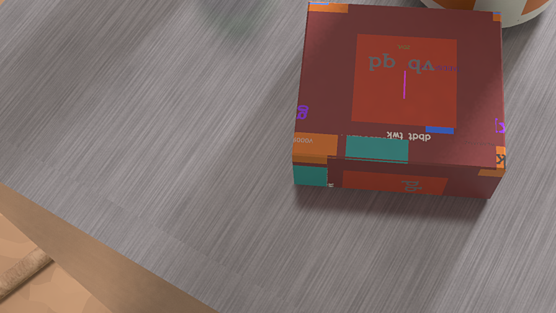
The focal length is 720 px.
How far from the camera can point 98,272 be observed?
41.8cm

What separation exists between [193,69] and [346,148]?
94mm

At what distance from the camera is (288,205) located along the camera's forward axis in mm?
305

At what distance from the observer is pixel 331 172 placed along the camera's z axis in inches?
11.52

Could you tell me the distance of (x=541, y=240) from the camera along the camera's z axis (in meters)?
0.293

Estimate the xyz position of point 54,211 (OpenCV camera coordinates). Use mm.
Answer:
(-96, 23, 309)

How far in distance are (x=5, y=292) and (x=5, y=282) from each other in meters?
0.013

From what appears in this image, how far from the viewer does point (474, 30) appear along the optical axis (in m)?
0.301

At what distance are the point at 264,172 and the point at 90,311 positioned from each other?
26.76 inches

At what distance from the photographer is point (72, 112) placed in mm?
330

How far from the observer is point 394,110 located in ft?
0.942

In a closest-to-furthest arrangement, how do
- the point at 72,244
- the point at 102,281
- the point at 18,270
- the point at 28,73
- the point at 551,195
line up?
the point at 551,195 < the point at 28,73 < the point at 72,244 < the point at 102,281 < the point at 18,270

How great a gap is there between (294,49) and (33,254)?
69.8 centimetres

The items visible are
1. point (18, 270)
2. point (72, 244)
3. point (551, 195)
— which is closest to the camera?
point (551, 195)

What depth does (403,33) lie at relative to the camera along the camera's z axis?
0.992 ft

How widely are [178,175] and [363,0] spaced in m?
0.123

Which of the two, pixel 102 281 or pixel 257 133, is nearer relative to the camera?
pixel 257 133

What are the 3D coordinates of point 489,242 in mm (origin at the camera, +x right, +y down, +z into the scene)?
(86, 35, 293)

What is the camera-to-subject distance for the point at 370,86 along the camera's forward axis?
0.292 m

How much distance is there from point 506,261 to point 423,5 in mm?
129

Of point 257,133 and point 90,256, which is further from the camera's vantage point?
point 90,256

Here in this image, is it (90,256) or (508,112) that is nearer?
(508,112)

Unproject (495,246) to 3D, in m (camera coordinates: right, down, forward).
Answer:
(0.088, 0.036, 0.293)
